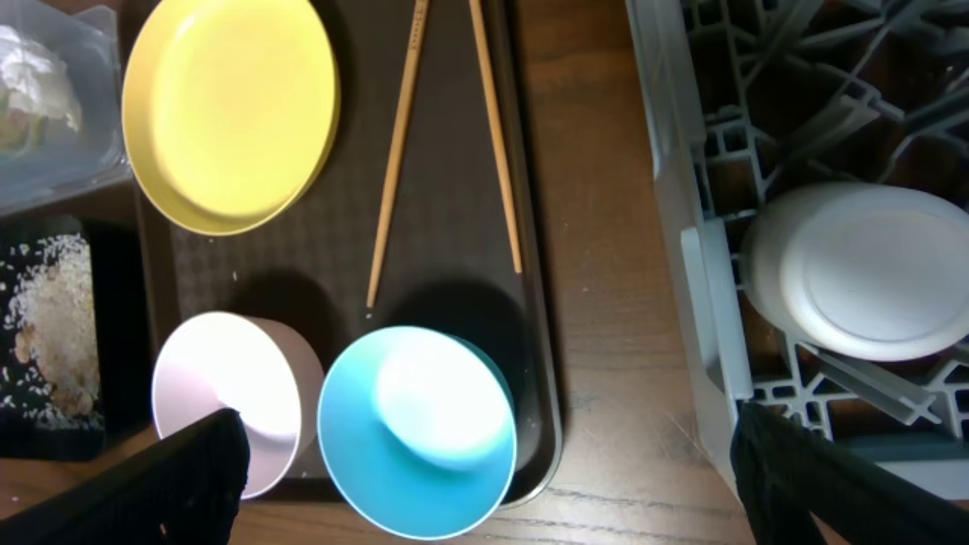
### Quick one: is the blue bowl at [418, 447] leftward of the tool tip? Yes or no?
yes

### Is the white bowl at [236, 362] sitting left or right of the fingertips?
left

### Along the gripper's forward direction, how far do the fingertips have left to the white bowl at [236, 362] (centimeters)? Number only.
21.6

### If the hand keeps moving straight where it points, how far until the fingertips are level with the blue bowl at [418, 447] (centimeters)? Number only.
16.9

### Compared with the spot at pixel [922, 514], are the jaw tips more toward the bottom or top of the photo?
top

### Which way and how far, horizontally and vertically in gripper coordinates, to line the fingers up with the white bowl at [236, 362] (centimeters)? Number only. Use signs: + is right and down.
[-17.4, 13.2]

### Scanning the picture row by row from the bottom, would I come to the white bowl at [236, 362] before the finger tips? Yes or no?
no

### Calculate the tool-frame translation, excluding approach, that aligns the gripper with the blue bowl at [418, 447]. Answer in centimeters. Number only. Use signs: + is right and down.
[-4.1, 16.4]

